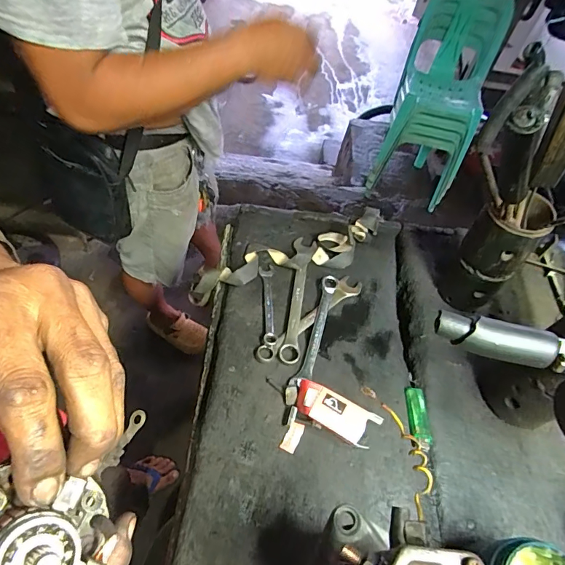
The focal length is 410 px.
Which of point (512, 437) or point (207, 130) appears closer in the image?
point (512, 437)

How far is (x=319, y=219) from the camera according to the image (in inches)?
28.43

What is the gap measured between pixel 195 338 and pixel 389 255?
907 millimetres

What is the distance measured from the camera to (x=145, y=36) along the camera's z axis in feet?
1.964

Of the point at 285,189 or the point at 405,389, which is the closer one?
the point at 405,389

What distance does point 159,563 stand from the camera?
772mm

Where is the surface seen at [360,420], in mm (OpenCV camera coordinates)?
(92, 162, 477)

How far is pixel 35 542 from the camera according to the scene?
0.484 feet

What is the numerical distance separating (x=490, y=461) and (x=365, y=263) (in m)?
0.324

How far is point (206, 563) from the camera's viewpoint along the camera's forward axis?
1.335 feet

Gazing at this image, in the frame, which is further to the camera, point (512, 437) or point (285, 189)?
point (285, 189)

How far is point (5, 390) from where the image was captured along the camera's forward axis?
0.496ft

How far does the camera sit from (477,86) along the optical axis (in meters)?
2.126

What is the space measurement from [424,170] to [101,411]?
285.3 centimetres

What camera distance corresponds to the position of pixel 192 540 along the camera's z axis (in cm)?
41.7

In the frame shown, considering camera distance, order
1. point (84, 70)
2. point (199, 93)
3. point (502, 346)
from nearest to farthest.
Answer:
point (502, 346) → point (84, 70) → point (199, 93)

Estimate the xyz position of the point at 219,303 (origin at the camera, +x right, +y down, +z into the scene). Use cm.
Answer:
(-9.9, 3.3, 63.8)

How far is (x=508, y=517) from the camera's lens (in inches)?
18.47

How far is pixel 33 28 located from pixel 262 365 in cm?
45.9

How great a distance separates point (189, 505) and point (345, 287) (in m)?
0.371

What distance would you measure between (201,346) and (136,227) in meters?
0.637

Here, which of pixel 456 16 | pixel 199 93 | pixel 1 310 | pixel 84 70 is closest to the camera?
pixel 1 310

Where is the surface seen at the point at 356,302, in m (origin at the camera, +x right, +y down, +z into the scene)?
(0.113, 0.032, 0.634)
